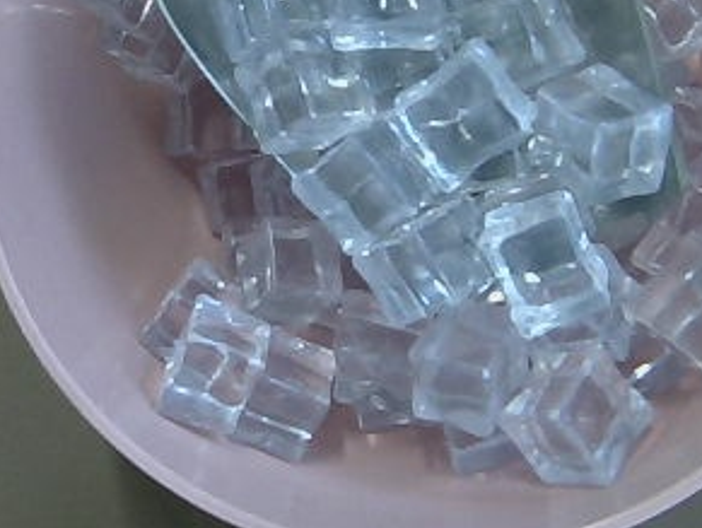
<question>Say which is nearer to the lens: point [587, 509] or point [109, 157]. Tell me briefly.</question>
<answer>Point [587, 509], it seems.</answer>
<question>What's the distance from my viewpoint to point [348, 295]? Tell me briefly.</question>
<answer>Maybe 27.9 centimeters.</answer>
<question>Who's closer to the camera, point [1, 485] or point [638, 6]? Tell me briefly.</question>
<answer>Point [638, 6], it seems.</answer>
